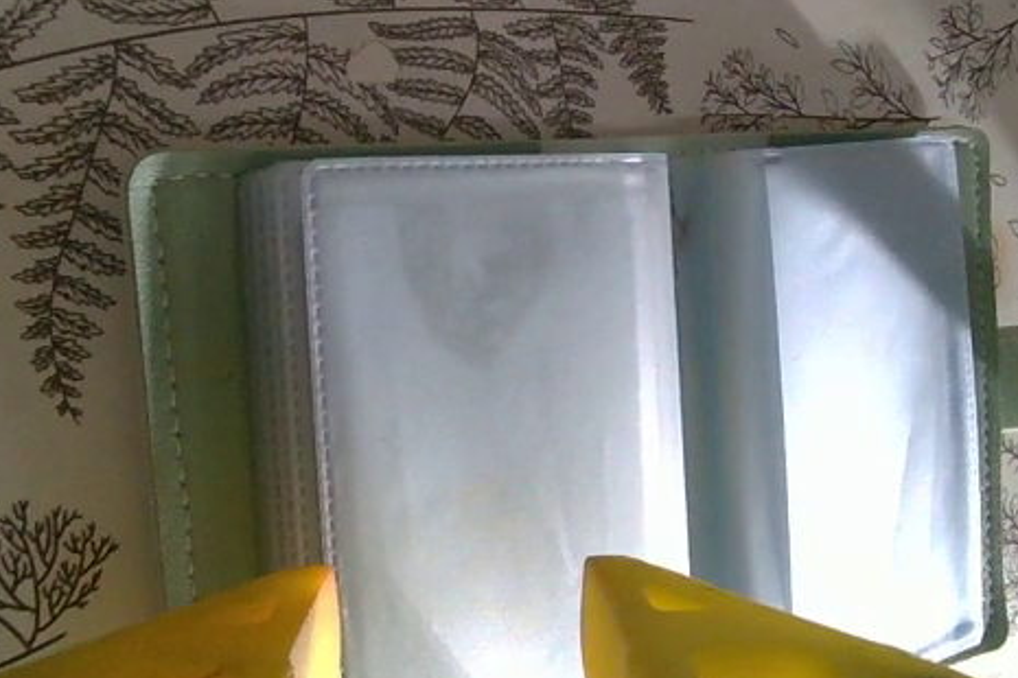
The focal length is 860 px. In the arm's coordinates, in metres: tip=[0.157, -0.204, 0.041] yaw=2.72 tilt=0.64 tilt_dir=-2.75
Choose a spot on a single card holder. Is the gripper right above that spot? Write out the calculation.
Single card holder: at (482, 377)
Where the gripper would land: (413, 570)
Offset right in the picture ≈ 0.010 m
Offset up in the picture ≈ 0.023 m
Picture right, in the arm's axes = (cos(yaw), sin(yaw)) = (cos(2.72), sin(2.72)) = (-0.912, 0.409)
Picture up, in the arm's axes = (-sin(yaw), cos(yaw)) = (-0.409, -0.912)
Move = offset right * picture right + offset up * picture up = 0.010 * (-0.912, 0.409) + 0.023 * (-0.409, -0.912) = (-0.019, -0.017) m
New position = tip + move = (0.157, -0.204) + (-0.019, -0.017) = (0.138, -0.221) m
Distance to move = sqrt((-0.019)^2 + (-0.017)^2) = 0.025 m
Lined up (within 0.02 m)? 0.025 >= 0.02, so no
